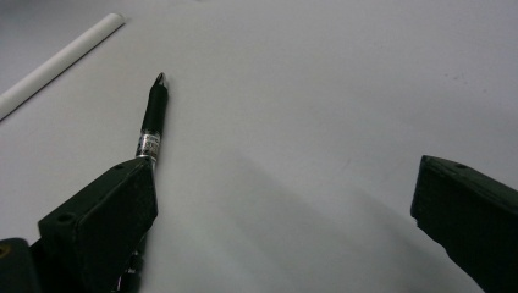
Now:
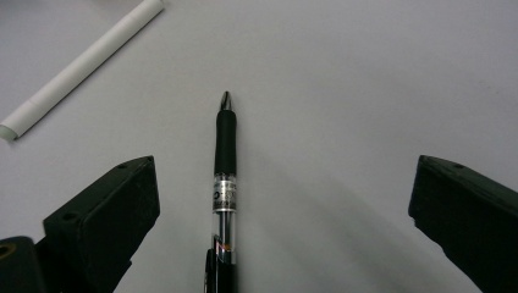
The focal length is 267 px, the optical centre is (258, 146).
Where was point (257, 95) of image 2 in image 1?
[189, 75]
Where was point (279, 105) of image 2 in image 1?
[205, 80]
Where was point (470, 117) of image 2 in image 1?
[364, 69]
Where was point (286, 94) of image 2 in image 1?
[213, 71]
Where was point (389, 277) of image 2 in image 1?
[282, 199]
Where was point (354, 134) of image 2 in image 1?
[265, 93]
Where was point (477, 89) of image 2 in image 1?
[371, 48]
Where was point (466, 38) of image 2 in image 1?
[364, 13]
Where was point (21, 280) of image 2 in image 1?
on the gripper
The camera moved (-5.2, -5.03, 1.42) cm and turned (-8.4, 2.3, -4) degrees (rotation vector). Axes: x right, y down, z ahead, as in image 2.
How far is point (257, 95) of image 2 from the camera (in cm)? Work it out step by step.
Match in image 1: (189, 75)
Lens distortion: small
Without the rotation = (189, 75) rotated by (8.4, -2.3, 4) degrees = (180, 25)
Parallax in x = 180 - 257 = -77 px
Pixels from centre = 180 - 258 = -78 px
Depth = (focal length × move right - pixels from centre × move ahead) / parallax = (267 × (-5.2) - (-78) × 1.42) / (-77) = (-1388.4 - (-110.76)) / (-77) = -1277.64 / (-77) = 16.6 cm
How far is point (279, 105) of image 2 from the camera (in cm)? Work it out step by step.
Match in image 1: (205, 80)
Lens distortion: small
Without the rotation = (205, 80) rotated by (8.4, -2.3, 4) degrees = (197, 32)
Parallax in x = 197 - 279 = -82 px
Pixels from centre = 197 - 258 = -61 px
Depth = (focal length × move right - pixels from centre × move ahead) / parallax = (267 × (-5.2) - (-61) × 1.42) / (-82) = (-1388.4 - (-86.62)) / (-82) = -1301.78 / (-82) = 15.9 cm
